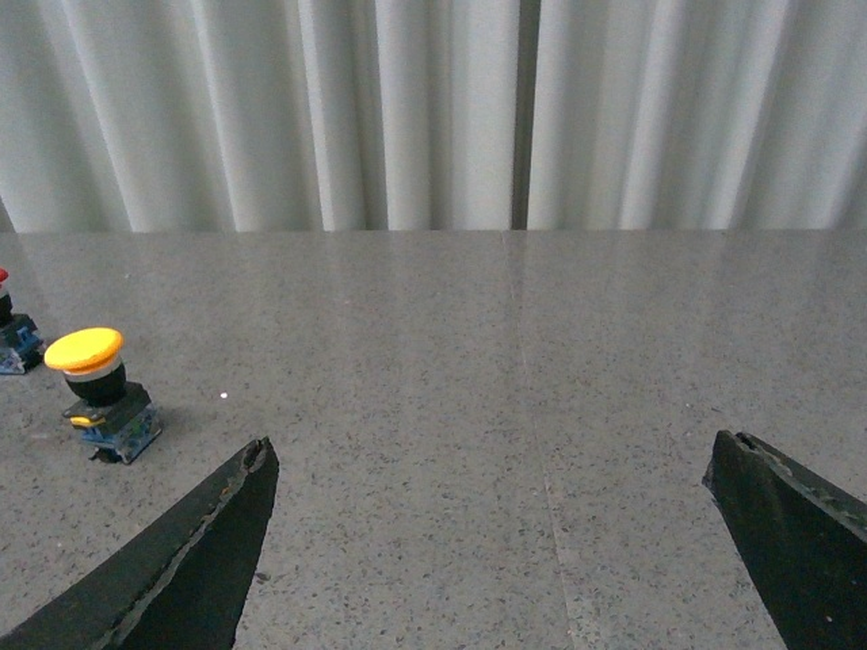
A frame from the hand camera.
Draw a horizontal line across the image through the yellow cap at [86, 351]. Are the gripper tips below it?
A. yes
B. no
A

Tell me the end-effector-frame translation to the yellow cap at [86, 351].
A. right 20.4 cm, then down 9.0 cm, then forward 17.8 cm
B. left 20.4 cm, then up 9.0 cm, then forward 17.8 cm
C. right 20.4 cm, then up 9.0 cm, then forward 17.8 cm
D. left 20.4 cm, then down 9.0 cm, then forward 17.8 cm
D

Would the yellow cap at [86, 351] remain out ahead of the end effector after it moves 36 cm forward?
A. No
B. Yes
A

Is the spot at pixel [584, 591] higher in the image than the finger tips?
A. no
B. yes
A

